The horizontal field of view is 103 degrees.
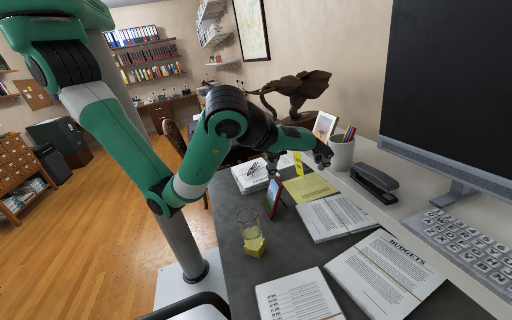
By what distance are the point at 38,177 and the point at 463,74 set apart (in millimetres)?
4818

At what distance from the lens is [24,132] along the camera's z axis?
11.588ft

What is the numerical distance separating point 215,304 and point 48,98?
5.881m

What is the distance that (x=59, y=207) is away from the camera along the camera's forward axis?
2.777 meters

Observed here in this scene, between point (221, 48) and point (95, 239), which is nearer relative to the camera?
point (95, 239)

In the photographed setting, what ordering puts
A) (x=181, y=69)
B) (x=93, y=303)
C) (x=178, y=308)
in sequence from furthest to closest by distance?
(x=181, y=69) → (x=93, y=303) → (x=178, y=308)

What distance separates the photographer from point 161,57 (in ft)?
15.342

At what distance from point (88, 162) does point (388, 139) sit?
518.3 centimetres

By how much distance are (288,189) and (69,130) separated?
461.5cm

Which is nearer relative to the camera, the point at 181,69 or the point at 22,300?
the point at 22,300

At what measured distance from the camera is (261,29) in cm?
179.6

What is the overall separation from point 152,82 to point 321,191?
5325mm

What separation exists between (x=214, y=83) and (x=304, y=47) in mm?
3454

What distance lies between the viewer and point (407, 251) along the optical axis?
0.672 meters

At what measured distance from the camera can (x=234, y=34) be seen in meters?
2.708

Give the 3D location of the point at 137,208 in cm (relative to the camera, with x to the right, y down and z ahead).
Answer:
(-139.4, 57.0, 243.0)

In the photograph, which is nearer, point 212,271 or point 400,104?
point 400,104

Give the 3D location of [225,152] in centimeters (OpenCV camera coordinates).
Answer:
(-5.6, -1.4, 38.2)

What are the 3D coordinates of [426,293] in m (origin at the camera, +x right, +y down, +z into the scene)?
(0.462, 0.362, 0.560)

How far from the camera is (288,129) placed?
16.69 inches

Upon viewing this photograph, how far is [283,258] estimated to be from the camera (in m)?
0.741

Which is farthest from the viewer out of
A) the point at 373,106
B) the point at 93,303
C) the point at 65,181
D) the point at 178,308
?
the point at 65,181

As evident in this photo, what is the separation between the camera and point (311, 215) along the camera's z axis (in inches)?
34.69
